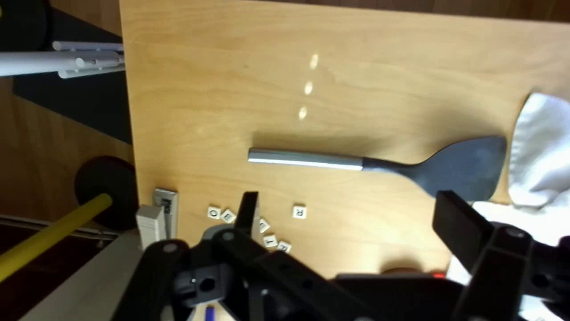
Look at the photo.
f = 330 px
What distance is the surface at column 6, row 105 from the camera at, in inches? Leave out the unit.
54.9

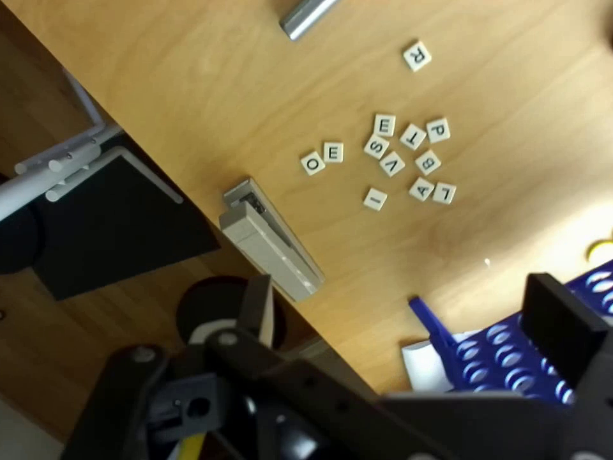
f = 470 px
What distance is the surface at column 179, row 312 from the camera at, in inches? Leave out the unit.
57.7

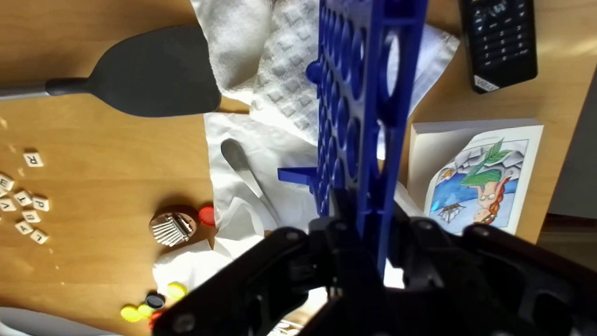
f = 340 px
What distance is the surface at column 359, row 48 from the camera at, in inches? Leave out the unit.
4.6

